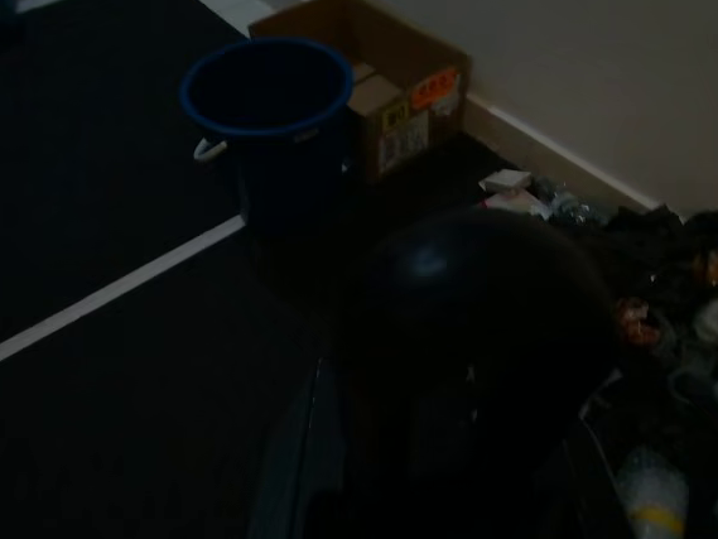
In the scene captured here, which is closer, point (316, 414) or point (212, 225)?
point (316, 414)

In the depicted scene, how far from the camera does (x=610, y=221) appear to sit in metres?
0.801

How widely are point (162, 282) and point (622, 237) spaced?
0.749 m

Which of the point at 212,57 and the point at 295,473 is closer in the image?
the point at 295,473

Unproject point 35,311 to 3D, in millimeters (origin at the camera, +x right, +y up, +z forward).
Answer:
(-539, -69, 851)

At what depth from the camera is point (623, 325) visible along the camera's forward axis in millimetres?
711

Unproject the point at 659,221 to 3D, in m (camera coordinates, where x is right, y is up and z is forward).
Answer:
(0.451, 0.072, 0.750)

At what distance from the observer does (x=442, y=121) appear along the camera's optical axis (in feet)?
3.304

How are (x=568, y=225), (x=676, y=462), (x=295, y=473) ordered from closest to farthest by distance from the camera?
(x=295, y=473), (x=676, y=462), (x=568, y=225)

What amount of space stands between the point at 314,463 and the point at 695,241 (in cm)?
81.4

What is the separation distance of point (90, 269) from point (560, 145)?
86.5cm

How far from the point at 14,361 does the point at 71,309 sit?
0.110 meters

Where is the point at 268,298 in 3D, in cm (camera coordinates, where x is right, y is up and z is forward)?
(-15.3, -4.8, 85.6)

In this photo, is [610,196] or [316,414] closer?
[316,414]

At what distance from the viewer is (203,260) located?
90.7 centimetres

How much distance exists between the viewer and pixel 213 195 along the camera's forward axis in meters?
1.001

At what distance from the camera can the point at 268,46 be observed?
0.880 meters

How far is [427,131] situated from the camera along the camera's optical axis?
39.11 inches

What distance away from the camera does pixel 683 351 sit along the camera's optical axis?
0.700 meters

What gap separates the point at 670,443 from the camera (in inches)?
26.01

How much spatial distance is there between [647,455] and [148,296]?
783mm

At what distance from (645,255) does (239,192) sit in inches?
25.20

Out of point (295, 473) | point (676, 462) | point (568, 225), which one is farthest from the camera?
point (568, 225)
